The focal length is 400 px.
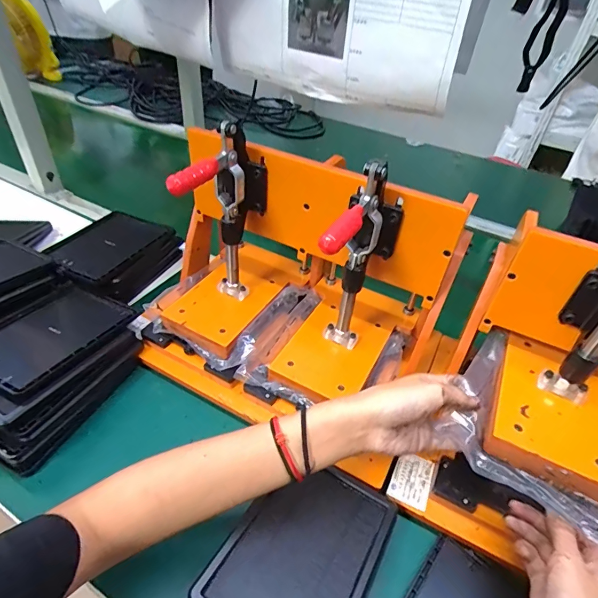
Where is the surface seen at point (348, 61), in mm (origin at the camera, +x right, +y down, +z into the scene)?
(52, -247, 421)

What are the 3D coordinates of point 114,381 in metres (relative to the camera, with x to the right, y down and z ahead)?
(-0.223, 0.100, 0.488)

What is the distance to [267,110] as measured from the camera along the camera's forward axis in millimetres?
1321

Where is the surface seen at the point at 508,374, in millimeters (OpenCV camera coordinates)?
(205, 74, 396)

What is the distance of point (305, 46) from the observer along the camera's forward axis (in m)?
0.436

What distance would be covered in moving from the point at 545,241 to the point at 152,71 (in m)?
1.545

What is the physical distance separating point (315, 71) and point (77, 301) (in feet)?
1.349

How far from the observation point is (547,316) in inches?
15.20

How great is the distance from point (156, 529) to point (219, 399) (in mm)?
177

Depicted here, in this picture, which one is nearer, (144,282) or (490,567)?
(490,567)

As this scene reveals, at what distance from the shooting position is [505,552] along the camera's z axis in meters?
0.371

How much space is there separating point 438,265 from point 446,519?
0.248 metres

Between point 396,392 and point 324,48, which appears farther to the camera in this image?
point 324,48

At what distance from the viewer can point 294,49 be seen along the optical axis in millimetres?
450

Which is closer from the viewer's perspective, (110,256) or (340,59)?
(340,59)

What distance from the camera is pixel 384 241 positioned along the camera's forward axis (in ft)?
1.370

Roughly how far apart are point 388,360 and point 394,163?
0.937m

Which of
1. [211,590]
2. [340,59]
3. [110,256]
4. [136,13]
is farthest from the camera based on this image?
[110,256]

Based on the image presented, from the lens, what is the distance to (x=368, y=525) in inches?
14.45

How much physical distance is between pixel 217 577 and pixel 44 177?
2.893ft

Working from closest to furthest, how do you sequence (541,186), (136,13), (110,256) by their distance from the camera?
(136,13) → (110,256) → (541,186)

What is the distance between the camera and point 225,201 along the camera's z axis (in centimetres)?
46.4

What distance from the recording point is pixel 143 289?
62.6 cm
